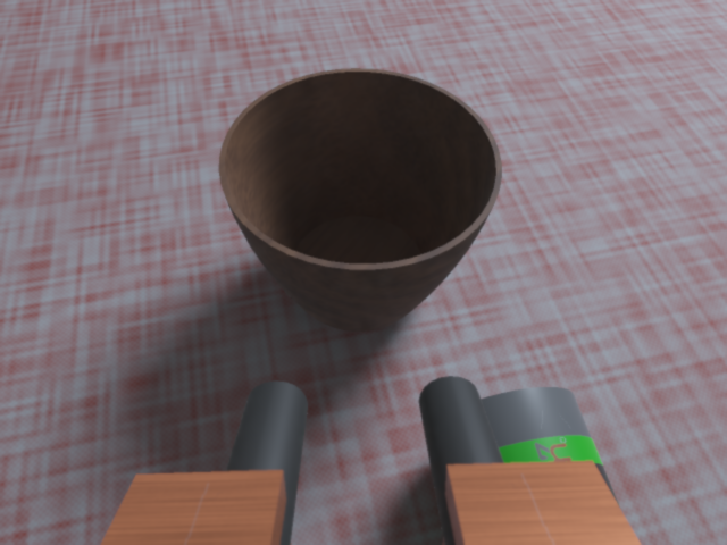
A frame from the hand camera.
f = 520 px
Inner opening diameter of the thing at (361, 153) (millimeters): 92
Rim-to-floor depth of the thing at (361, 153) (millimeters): 69
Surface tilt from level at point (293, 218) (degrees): 73
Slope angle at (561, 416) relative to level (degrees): 24
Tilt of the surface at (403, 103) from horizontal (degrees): 82
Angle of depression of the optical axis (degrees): 56
